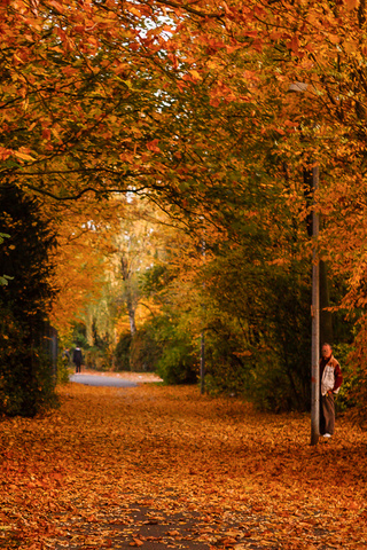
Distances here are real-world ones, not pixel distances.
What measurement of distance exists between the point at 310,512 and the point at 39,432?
10.4 metres

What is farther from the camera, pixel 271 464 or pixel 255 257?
pixel 255 257

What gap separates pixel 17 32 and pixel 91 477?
250 inches

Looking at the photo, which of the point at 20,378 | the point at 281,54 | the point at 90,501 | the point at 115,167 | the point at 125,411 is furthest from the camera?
the point at 125,411

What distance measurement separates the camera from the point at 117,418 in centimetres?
2823

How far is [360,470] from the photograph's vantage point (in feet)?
53.9

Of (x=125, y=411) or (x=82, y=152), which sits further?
(x=125, y=411)

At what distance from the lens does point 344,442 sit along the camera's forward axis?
20677mm

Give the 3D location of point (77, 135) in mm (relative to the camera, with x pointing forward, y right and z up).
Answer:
(18323, -1828, 2366)

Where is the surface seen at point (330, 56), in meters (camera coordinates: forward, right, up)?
(14.48, 1.92, 2.84)

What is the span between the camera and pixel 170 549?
989cm

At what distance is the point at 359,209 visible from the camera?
16.4 meters

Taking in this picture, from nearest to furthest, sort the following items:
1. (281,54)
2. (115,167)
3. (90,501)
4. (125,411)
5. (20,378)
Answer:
(90,501) → (281,54) → (115,167) → (20,378) → (125,411)

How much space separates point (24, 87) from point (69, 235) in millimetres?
15121

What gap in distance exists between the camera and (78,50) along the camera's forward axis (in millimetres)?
13607

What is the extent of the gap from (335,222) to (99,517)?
834cm

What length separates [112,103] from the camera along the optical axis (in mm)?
17555

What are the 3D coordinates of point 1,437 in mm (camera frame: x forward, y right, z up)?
(19996, -3519, -3131)

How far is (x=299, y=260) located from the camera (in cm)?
2489

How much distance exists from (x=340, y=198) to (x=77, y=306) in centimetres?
2007

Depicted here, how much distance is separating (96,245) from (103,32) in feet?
70.0

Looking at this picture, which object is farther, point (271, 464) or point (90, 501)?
point (271, 464)

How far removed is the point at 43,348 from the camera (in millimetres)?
25131
